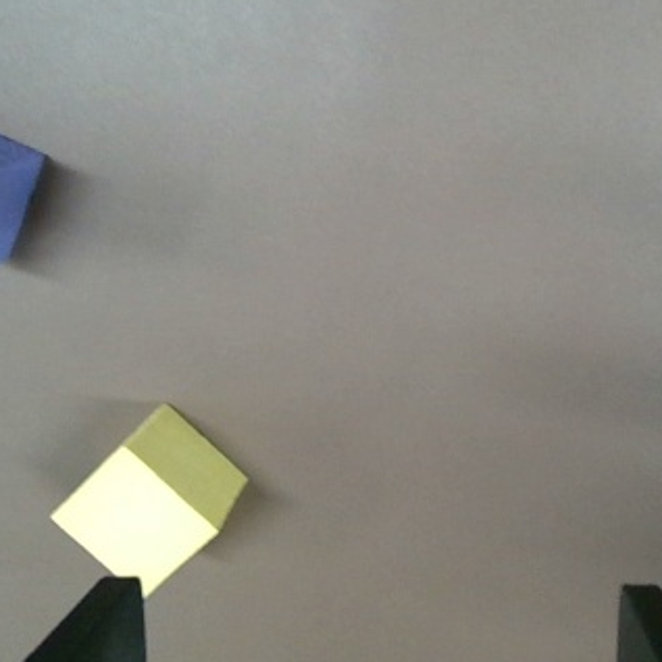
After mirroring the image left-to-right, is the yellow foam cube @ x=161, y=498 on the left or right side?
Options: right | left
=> right
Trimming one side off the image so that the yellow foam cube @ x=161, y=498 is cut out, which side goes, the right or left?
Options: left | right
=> left
